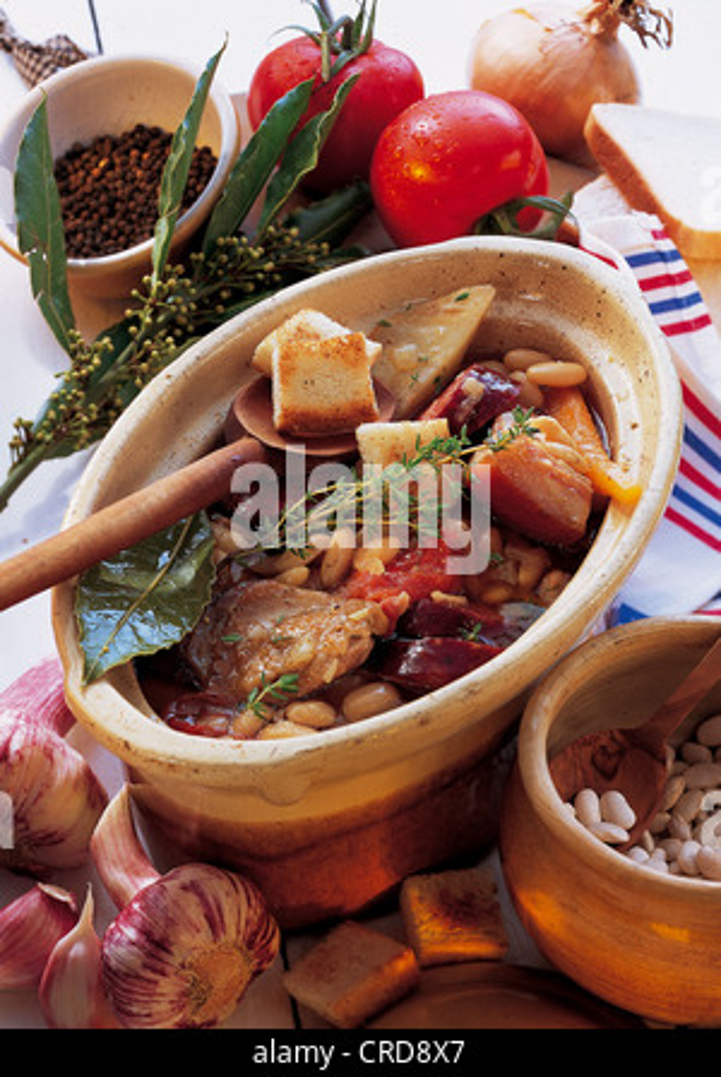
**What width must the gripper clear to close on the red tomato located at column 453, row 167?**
roughly 66 millimetres

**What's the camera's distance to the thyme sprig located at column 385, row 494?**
roughly 606 millimetres

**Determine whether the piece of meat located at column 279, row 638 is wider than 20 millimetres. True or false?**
true

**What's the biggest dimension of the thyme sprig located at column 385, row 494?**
roughly 103 millimetres

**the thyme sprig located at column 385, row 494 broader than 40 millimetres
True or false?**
false

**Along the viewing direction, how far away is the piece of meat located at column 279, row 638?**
roughly 587 millimetres

